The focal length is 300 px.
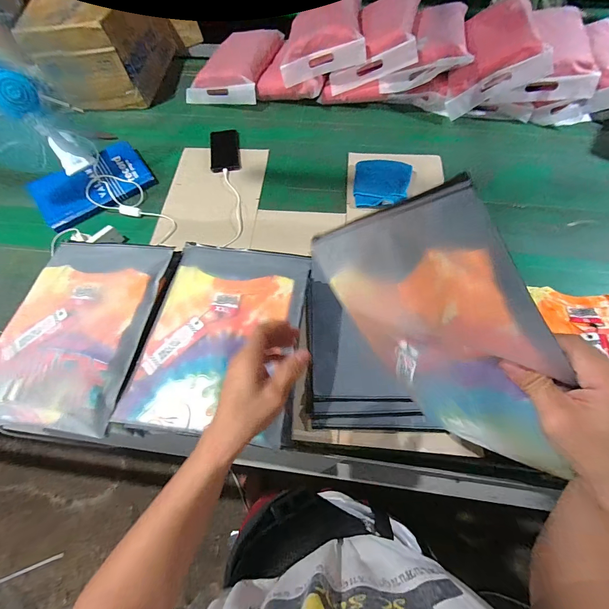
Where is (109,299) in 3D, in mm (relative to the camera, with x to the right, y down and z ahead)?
(-347, -8, 535)

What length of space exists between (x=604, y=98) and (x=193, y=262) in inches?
43.89

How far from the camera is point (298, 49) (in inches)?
32.84

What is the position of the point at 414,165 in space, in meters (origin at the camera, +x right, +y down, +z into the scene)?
(0.296, -0.374, 0.808)

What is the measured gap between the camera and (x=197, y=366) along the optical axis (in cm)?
47.7

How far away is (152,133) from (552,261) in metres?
1.162

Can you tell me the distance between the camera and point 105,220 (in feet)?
2.540

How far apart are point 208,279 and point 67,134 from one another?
713 mm

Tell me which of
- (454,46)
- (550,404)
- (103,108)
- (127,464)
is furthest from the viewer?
(127,464)

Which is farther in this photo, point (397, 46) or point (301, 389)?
point (397, 46)

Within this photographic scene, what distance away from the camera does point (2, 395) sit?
1.555ft

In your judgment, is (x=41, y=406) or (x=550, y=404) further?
(x=41, y=406)

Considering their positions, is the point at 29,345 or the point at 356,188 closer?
the point at 29,345

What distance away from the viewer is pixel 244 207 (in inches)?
30.86

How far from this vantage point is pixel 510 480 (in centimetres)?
47.2

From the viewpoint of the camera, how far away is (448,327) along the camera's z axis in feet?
0.886

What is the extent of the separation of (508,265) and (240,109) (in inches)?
38.72

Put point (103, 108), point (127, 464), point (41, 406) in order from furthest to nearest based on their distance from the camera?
point (127, 464)
point (103, 108)
point (41, 406)

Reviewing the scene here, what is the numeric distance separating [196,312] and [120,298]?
0.466 feet

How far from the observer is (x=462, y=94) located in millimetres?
826

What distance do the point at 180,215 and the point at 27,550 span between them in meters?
1.566

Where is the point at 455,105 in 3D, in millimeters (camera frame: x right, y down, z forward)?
(427, -563, 850)

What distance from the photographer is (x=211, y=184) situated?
0.823 meters
